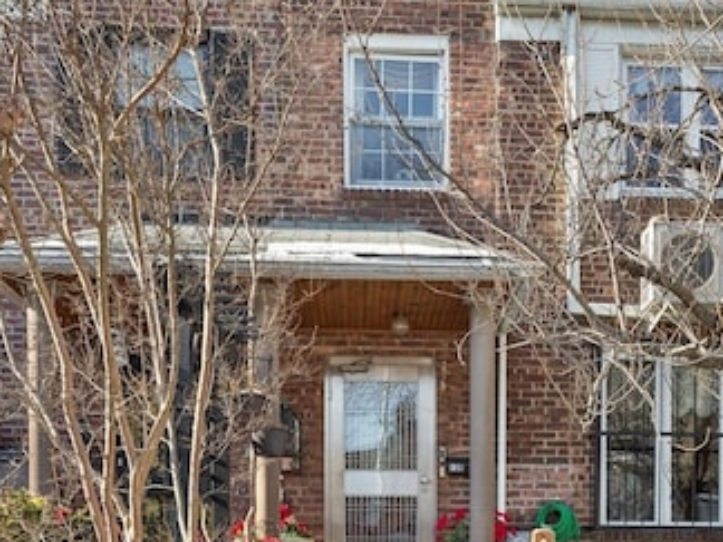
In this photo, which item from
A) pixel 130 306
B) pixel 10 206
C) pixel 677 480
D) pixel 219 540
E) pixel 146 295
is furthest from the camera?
pixel 677 480

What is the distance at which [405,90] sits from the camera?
1049cm

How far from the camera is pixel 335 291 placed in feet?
30.1

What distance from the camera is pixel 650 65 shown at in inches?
315

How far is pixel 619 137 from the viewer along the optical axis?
765 centimetres

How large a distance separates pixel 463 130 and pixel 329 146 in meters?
1.23

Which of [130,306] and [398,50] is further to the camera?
[398,50]

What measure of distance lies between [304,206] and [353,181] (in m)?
0.51

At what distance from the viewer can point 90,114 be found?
4139 millimetres

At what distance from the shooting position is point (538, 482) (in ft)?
32.8

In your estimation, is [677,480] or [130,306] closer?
[130,306]

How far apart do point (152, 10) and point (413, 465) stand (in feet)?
15.9

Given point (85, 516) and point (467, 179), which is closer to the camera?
point (85, 516)

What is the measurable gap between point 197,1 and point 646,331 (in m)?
4.32

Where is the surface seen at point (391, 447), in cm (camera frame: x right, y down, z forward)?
(28, 162, 1028)

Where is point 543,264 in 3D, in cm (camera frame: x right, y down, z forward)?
(116, -4, 709)

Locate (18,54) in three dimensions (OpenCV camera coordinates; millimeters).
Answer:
(-1086, -685, 3708)

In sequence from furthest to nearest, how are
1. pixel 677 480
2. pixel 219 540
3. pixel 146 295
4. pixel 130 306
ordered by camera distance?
1. pixel 677 480
2. pixel 130 306
3. pixel 219 540
4. pixel 146 295

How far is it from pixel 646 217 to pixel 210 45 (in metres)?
4.01

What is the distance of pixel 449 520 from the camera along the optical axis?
985cm

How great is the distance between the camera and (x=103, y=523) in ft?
13.5

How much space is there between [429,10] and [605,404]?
13.0 feet

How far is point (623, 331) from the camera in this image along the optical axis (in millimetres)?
7109
